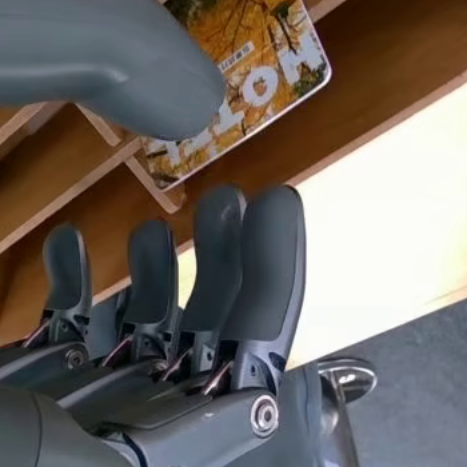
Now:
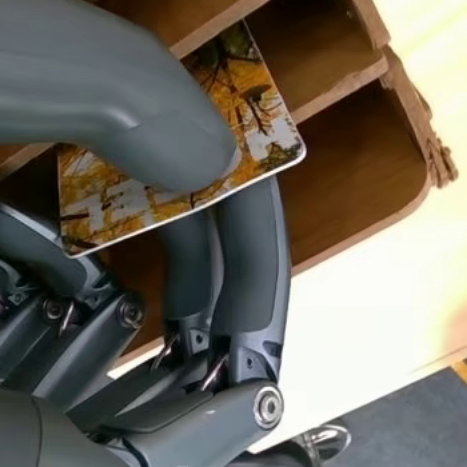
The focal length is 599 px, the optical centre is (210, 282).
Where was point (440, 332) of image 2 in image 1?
out of view
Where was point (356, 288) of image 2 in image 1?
[397, 203]
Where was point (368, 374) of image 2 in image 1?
[403, 294]
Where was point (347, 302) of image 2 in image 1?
[387, 217]
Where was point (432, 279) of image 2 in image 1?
out of view
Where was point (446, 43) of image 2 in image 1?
out of view
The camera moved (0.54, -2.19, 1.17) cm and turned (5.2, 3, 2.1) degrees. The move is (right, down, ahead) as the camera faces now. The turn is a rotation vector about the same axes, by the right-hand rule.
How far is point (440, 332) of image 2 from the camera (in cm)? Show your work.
Match in image 1: out of view, so can't triangulate
Estimated depth ≈ 38.7 cm
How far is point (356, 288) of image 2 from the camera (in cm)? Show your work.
Match in image 1: (397, 203)
Lens distortion: small
With the camera's turn undone = (397, 203) rotated by (-5.2, -3, -2.1) degrees = (360, 252)
Parallax in y = 252 - 288 = -36 px
Pixels from centre = 252 - 282 = -30 px
Depth = (focal length × move down - pixels from centre × move ahead) / parallax = (599 × (-2.19) - (-30) × 1.17) / (-36) = (-1311.81 - (-35.1)) / (-36) = -1276.71 / (-36) = 35.5 cm
